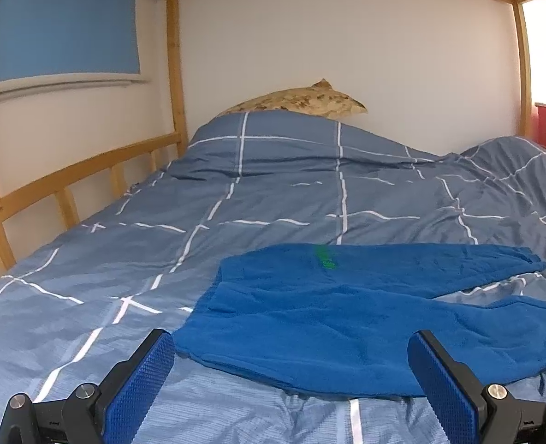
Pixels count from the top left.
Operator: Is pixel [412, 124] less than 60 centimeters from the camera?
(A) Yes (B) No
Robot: B
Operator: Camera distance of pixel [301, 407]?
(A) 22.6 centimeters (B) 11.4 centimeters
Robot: A
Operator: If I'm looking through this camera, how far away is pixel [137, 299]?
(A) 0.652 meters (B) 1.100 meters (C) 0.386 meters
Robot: C
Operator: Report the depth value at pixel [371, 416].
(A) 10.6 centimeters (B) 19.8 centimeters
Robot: B
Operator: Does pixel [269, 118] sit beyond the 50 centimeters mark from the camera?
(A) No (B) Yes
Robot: B
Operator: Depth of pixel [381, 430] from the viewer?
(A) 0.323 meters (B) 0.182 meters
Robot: B
